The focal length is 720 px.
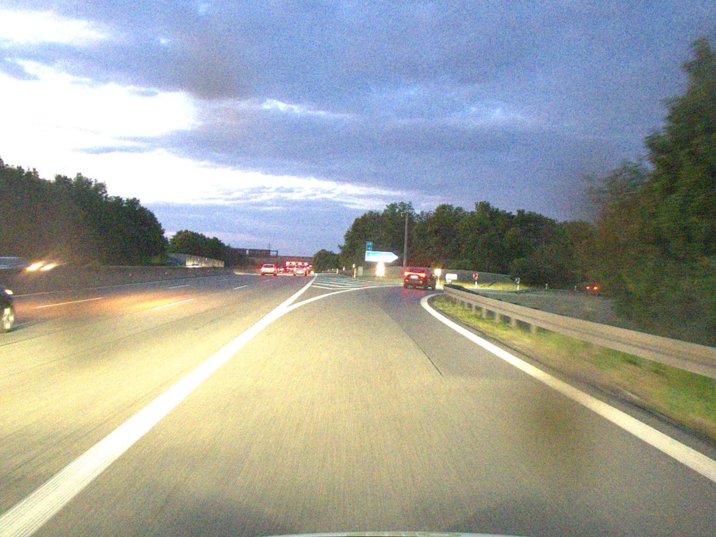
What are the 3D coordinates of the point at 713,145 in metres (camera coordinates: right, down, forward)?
(8.97, -2.96, 18.13)

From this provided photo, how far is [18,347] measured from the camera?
12.3m

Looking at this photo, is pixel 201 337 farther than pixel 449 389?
Yes

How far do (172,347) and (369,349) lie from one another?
3.42m

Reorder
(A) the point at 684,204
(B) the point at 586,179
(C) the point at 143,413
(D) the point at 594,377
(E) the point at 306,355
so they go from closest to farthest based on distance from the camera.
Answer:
(C) the point at 143,413
(D) the point at 594,377
(E) the point at 306,355
(A) the point at 684,204
(B) the point at 586,179

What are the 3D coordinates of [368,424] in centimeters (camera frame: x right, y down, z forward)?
(10, 140, 679)

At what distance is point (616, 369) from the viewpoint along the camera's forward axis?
1050cm

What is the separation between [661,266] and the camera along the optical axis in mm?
18694

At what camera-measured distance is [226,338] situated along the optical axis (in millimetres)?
14203

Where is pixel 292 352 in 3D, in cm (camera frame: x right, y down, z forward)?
(-109, 134, 1206)

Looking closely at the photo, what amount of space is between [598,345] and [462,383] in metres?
3.66

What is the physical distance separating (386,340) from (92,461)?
9086 millimetres

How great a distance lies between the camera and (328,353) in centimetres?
1207

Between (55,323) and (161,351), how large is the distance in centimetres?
651

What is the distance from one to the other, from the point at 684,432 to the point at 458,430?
2.11 meters

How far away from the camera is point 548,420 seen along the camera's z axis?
710cm

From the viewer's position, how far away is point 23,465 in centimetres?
542

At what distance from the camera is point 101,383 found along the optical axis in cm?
889

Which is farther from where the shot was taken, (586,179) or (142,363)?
(586,179)

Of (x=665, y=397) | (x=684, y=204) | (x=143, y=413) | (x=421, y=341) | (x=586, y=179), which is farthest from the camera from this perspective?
(x=586, y=179)

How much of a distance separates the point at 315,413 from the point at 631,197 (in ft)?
60.1

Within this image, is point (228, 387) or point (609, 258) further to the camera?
point (609, 258)

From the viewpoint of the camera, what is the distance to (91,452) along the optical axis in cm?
564
